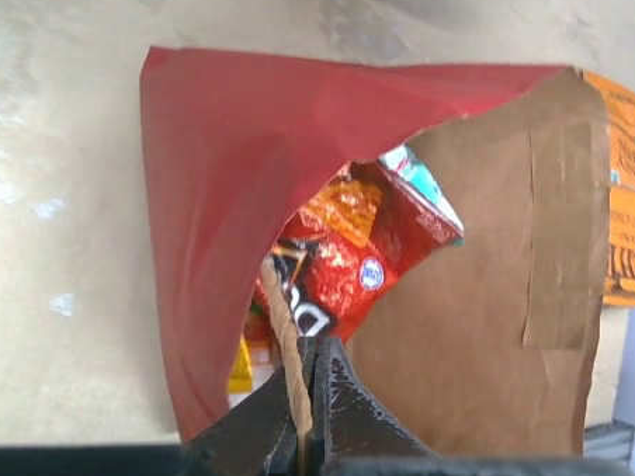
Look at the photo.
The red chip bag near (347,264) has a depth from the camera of 0.418 meters.
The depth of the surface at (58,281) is 0.402 meters.
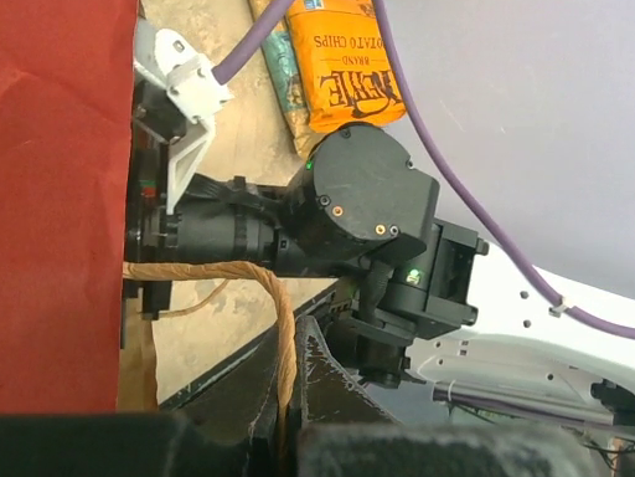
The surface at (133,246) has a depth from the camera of 0.216 meters.
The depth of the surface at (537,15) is 0.632 meters.
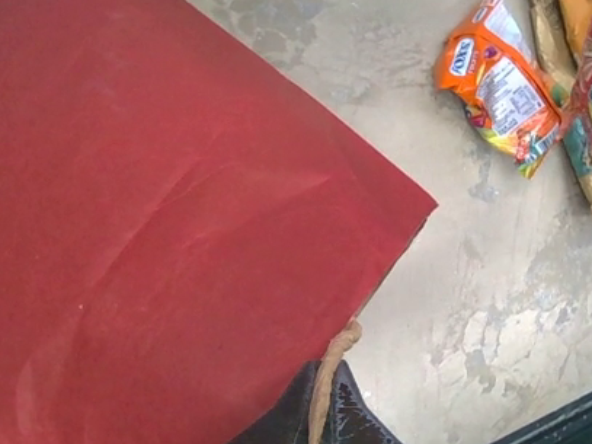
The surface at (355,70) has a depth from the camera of 0.506 meters.
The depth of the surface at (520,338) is 0.553 meters.
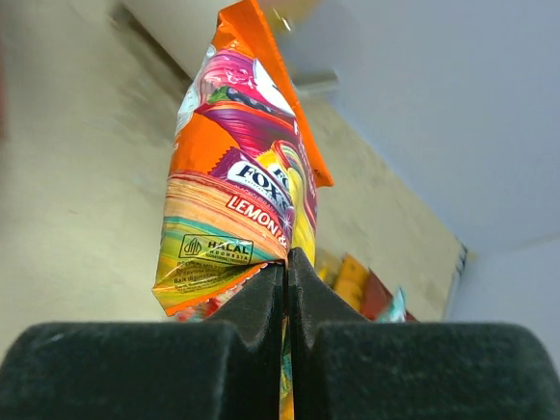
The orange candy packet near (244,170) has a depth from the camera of 0.132 meters.
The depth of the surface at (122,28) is 0.486 meters.
